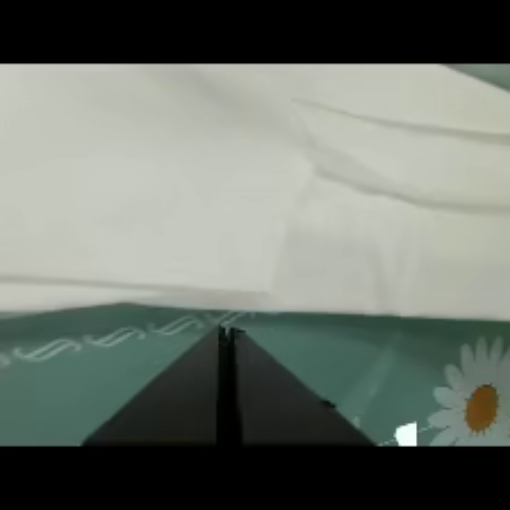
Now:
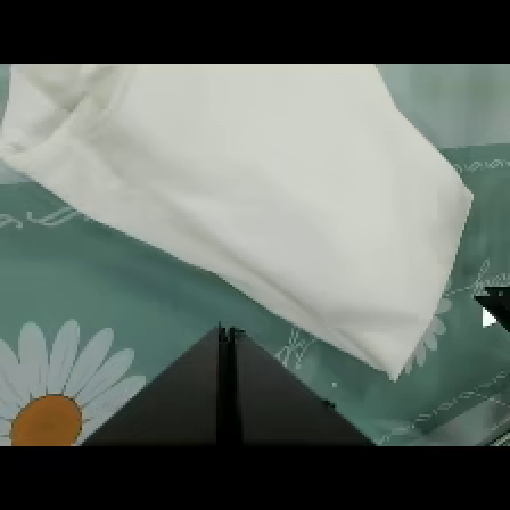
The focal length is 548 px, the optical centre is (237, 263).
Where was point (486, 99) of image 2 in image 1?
out of view
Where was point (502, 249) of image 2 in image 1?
out of view
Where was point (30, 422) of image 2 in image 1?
out of view
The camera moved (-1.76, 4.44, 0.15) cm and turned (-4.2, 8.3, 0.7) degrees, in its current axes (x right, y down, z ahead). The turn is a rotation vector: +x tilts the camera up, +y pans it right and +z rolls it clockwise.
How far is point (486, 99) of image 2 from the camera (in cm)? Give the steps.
In image 1: out of view, so can't triangulate
Depth by eye ≈ 48.3 cm
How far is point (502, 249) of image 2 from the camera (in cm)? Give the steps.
In image 1: out of view, so can't triangulate
Depth by eye ≈ 53.5 cm
